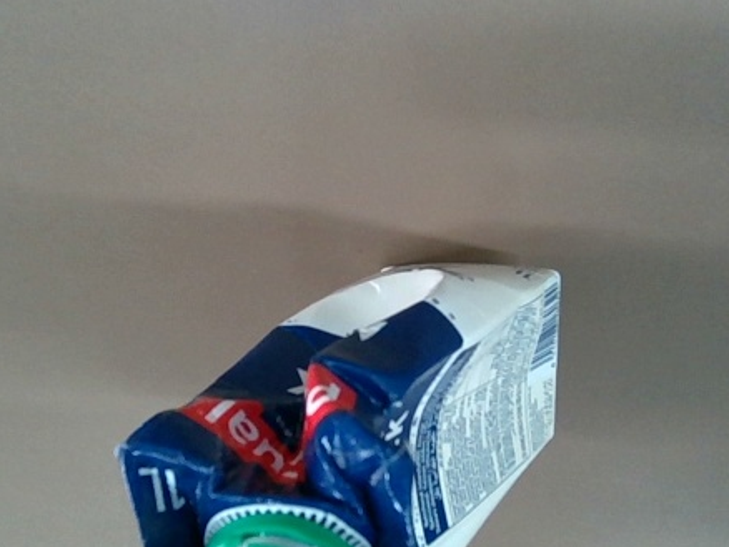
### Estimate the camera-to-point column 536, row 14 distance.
231 mm

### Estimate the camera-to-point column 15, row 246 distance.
291 mm

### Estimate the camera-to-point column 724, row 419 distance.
303 mm

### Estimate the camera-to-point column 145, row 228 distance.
282 mm

